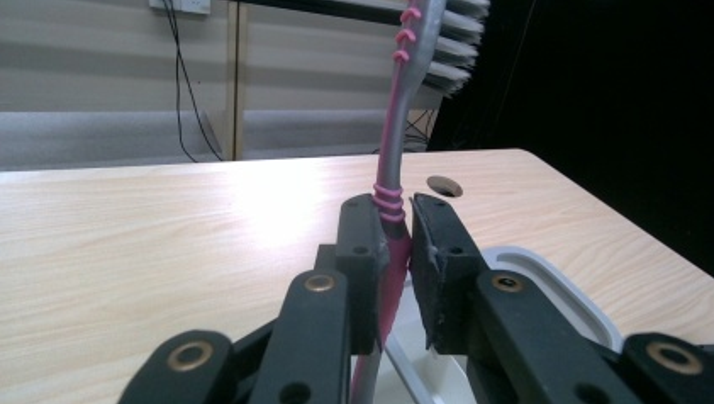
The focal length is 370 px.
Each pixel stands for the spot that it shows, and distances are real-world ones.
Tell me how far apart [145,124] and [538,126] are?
4.638 ft

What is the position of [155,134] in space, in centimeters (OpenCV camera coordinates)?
(-76.4, -25.4, 138.9)

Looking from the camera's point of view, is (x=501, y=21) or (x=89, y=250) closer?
(x=89, y=250)

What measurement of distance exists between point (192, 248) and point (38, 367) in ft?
0.392

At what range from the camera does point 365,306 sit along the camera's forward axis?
0.079 metres

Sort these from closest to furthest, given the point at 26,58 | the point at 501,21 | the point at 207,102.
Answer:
the point at 26,58, the point at 501,21, the point at 207,102

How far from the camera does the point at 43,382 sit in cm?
20.7

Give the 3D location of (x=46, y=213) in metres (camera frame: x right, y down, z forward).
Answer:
(-0.258, 0.009, 0.304)

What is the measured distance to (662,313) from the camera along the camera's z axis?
1.206 feet

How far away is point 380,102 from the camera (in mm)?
1742

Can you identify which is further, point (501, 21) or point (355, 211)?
point (501, 21)

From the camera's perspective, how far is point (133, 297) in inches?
10.21

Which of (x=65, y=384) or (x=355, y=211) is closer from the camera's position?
(x=355, y=211)

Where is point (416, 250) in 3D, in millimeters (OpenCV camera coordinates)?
(15, 12, 95)

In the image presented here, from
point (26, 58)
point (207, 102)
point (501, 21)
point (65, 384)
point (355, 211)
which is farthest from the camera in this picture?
point (207, 102)

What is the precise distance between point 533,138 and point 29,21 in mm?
1564

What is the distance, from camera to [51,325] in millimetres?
233

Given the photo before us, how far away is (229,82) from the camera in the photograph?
1353 mm

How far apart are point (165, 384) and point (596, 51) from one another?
1352mm

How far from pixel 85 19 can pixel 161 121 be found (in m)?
0.392

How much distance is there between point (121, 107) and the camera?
4.079ft

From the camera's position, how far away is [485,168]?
53.9cm

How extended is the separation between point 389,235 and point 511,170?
1.666ft
